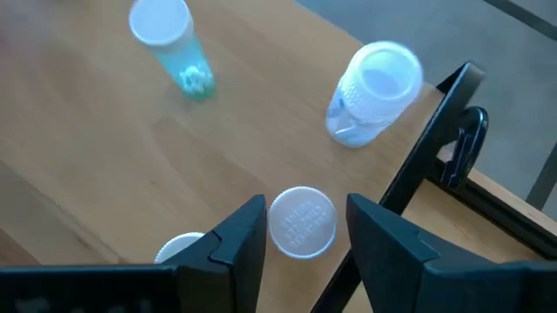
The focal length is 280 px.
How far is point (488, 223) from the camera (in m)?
0.315
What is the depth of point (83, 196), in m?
0.164
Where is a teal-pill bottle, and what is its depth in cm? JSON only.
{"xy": [172, 43], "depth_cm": 12.3}
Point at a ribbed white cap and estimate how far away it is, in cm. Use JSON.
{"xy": [374, 87], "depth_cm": 11.6}
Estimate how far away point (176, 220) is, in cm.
16.2
